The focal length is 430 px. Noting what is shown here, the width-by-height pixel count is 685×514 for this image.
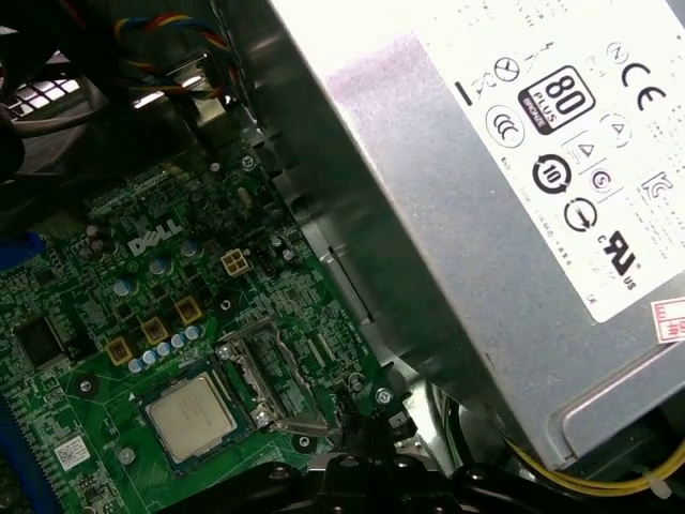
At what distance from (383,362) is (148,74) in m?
0.164

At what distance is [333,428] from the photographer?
7.94 inches

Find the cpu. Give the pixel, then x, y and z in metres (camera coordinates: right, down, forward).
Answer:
(191, 416), at (-0.069, 0.071, 0.194)

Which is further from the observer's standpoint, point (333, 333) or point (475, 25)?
point (333, 333)

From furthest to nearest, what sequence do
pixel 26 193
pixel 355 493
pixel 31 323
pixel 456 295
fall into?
pixel 31 323 > pixel 26 193 > pixel 355 493 > pixel 456 295

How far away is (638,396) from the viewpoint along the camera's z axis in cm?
6.8

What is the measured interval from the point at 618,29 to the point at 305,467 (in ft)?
0.650

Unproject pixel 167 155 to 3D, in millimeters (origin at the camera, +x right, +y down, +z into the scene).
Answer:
(-74, -45, 179)

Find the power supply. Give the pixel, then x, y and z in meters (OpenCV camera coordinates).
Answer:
(514, 181), at (0.029, -0.014, 0.070)

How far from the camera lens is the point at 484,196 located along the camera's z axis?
0.070m

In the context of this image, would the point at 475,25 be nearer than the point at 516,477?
Yes

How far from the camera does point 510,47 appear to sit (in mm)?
72

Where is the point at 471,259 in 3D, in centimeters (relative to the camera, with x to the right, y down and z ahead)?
(2.1, -0.1, 6.9)

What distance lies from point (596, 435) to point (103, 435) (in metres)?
0.207

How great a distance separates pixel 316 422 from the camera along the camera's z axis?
0.664ft

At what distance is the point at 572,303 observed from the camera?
69 millimetres

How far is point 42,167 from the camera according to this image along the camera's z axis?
14.5cm

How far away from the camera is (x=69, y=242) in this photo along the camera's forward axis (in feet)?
0.669

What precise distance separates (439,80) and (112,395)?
0.201 m
